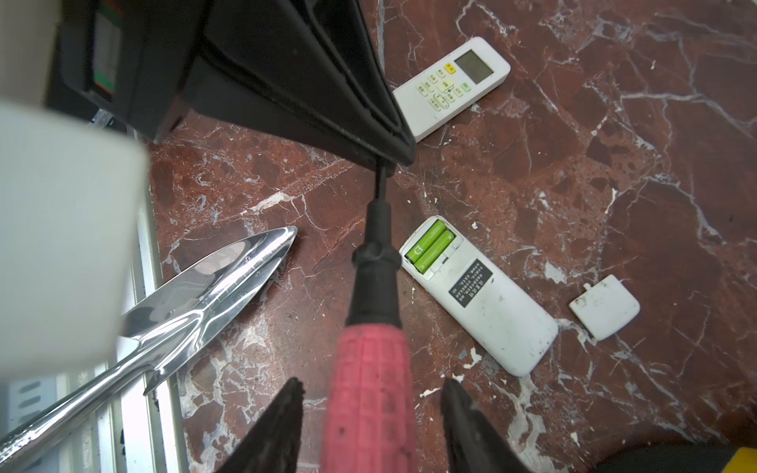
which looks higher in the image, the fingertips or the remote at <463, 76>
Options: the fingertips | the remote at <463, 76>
the remote at <463, 76>
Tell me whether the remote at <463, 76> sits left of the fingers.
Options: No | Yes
No
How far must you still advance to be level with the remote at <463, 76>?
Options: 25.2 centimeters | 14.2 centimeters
25.2 centimeters
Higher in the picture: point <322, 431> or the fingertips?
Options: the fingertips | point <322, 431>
the fingertips
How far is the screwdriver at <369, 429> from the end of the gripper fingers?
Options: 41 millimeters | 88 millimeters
41 millimeters
